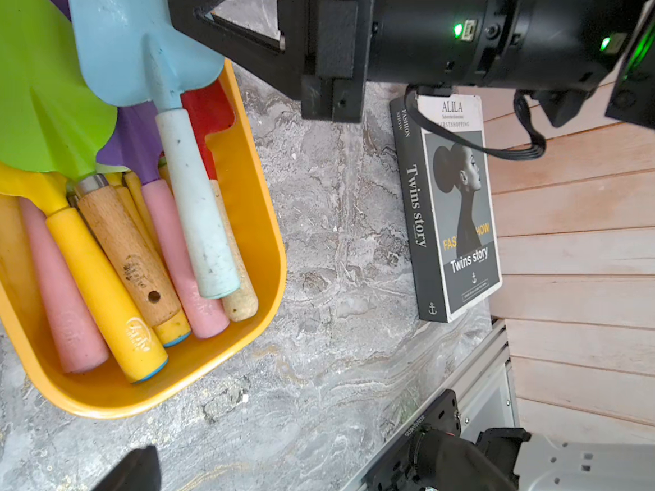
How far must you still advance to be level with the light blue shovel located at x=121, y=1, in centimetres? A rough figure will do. 13
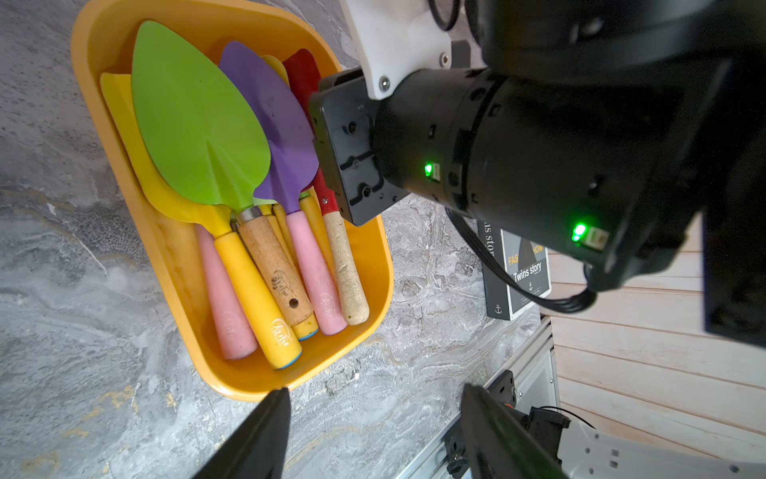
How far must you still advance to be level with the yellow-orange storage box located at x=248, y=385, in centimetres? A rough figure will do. 6
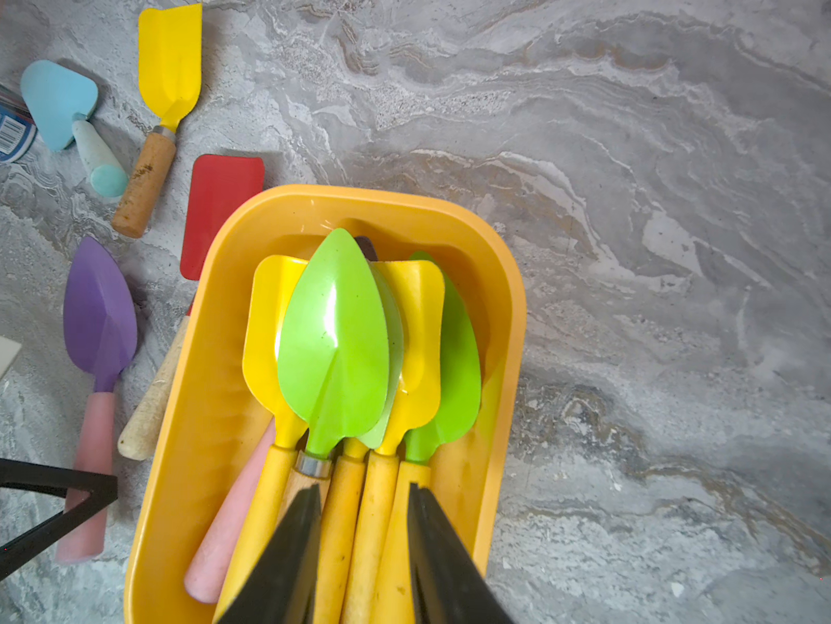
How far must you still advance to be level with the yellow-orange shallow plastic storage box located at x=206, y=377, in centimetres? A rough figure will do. 10
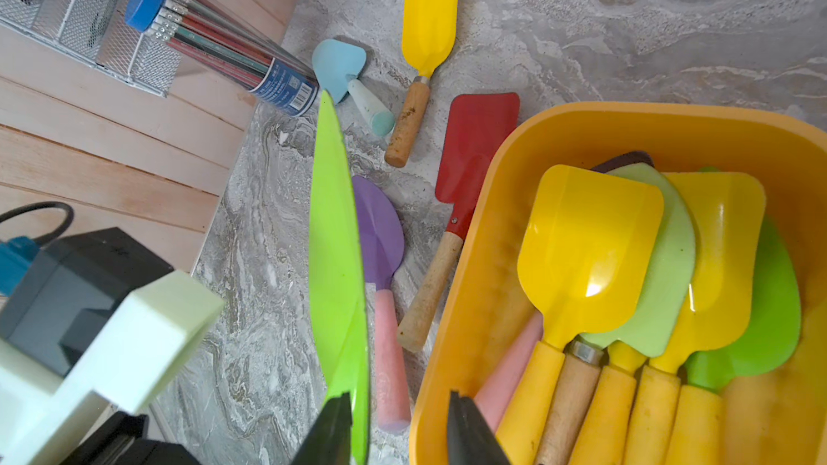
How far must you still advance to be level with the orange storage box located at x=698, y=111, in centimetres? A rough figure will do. 12
